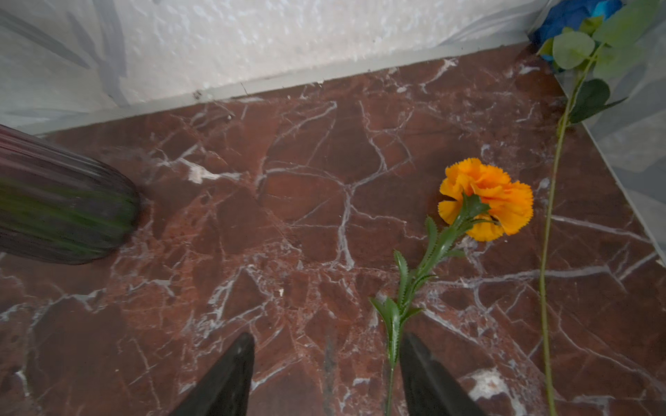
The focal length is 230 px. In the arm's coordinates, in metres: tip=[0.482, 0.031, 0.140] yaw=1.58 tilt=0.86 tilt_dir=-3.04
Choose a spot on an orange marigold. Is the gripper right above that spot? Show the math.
Orange marigold: pixel (486, 199)
Going straight down, the gripper lands at: (341, 325)
Offset right in the picture ≈ 0.127 m
Offset up in the picture ≈ 0.095 m
Picture right, in the arm's axes = (cos(yaw), sin(yaw)) = (cos(1.58), sin(1.58)) = (-0.009, 1.000)
Picture up, in the arm's axes = (-sin(yaw), cos(yaw)) = (-1.000, -0.009)
Move = offset right · picture right + offset up · picture up = 0.127 · (-0.009, 1.000) + 0.095 · (-1.000, -0.009) = (-0.096, 0.126) m
Target = tip + move = (0.482, 0.031) + (-0.096, 0.126) = (0.386, 0.157) m
Distance to move = √((-0.096)² + 0.126²) = 0.158 m
Lined up (within 0.02 m)? 0.158 ≥ 0.02, so no
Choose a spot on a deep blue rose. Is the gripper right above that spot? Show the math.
Deep blue rose: pixel (573, 14)
Going straight down, the gripper lands at: (341, 325)
Offset right in the picture ≈ 0.260 m
Offset up in the picture ≈ 0.294 m
Picture right, in the arm's axes = (cos(yaw), sin(yaw)) = (cos(1.58), sin(1.58)) = (-0.009, 1.000)
Picture up, in the arm's axes = (-sin(yaw), cos(yaw)) = (-1.000, -0.009)
Move = offset right · picture right + offset up · picture up = 0.260 · (-0.009, 1.000) + 0.294 · (-1.000, -0.009) = (-0.296, 0.257) m
Target = tip + move = (0.482, 0.031) + (-0.296, 0.257) = (0.186, 0.288) m
Distance to move = √((-0.296)² + 0.257²) = 0.392 m
Lined up (within 0.02 m)? 0.392 ≥ 0.02, so no
